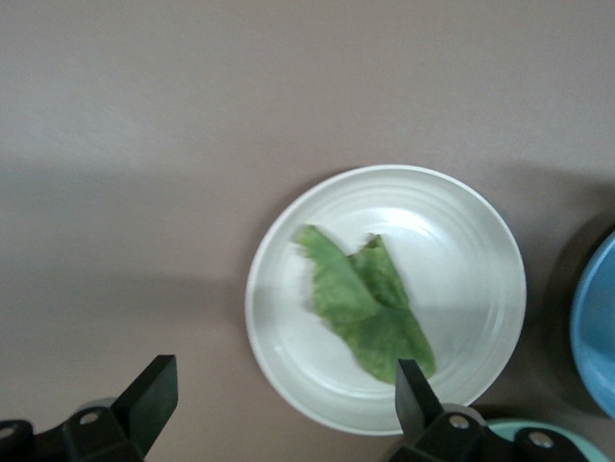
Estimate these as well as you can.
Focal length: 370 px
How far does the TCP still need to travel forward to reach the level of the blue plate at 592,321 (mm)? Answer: 116
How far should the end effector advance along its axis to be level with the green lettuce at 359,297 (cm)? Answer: 9.4
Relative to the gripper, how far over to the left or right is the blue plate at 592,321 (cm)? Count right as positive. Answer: +22.4
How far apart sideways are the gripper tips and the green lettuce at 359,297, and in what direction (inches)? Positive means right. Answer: +1.7
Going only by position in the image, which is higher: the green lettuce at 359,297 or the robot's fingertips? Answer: the green lettuce at 359,297
